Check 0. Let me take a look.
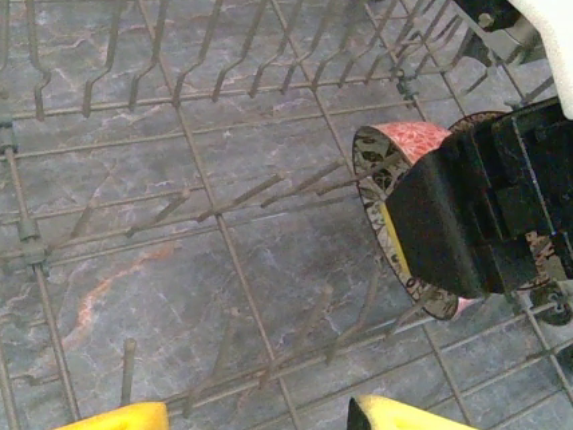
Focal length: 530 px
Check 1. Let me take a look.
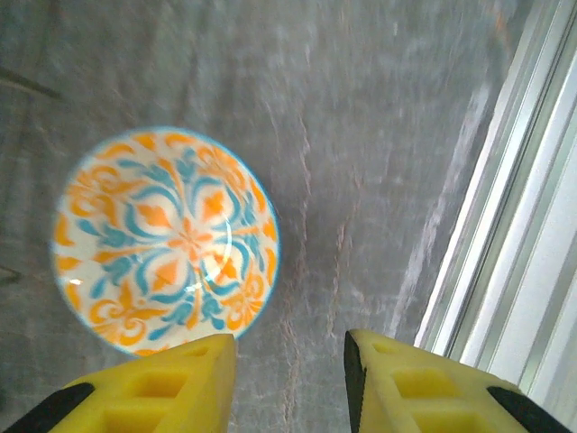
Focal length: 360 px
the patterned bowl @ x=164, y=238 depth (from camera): 22.7 centimeters
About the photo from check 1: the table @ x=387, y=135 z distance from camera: 22.6 centimeters
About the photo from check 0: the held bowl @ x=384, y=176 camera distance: 34.0 centimeters
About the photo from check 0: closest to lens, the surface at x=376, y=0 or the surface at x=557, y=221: The surface at x=557, y=221
